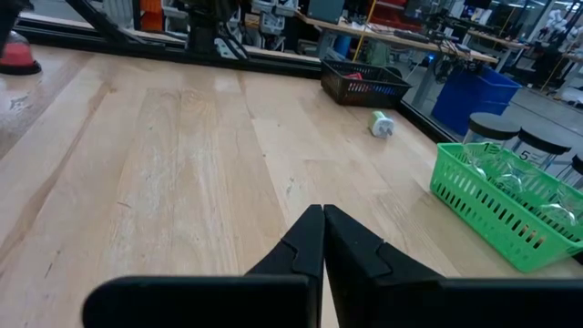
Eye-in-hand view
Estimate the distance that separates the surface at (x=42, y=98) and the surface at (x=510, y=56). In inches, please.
240.6

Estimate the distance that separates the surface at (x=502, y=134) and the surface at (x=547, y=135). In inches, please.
2.2

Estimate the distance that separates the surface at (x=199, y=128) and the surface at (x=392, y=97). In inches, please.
14.5

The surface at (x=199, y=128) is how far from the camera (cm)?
36.3

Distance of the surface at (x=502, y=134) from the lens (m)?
0.284

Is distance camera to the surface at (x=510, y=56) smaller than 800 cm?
Yes

